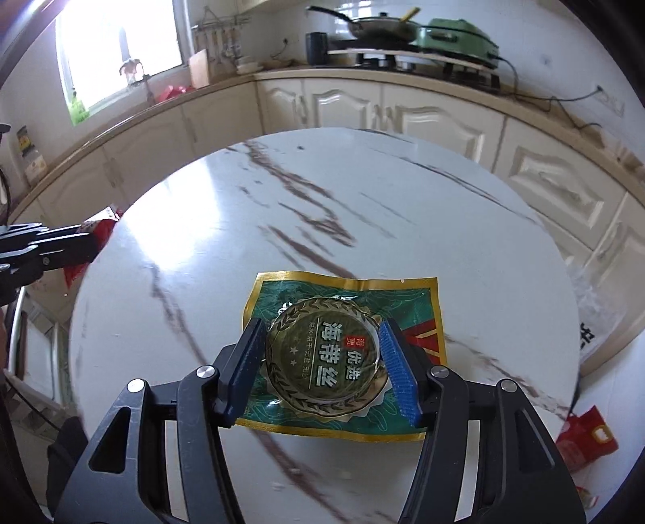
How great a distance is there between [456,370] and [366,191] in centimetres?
20.6

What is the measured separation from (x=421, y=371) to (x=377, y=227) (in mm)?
166

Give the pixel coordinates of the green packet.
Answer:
[343, 298]

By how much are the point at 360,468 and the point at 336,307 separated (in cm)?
9.3

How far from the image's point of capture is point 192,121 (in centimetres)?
101.1

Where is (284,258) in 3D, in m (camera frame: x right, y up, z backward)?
(-0.029, 0.001, -0.207)

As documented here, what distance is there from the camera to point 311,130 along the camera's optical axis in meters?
0.429

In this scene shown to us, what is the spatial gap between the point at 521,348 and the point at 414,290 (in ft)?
0.336

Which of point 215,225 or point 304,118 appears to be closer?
point 215,225

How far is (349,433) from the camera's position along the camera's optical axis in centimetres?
9.5

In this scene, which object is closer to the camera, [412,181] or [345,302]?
[345,302]

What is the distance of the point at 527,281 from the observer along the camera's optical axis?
16.7 centimetres

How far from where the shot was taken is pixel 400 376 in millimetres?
83

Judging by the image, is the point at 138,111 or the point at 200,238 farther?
the point at 138,111

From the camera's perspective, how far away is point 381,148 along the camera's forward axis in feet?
1.165

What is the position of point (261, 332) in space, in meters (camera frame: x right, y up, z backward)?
(-0.027, -0.033, -0.109)

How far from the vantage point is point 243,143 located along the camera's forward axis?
422mm

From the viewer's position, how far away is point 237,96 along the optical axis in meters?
1.097
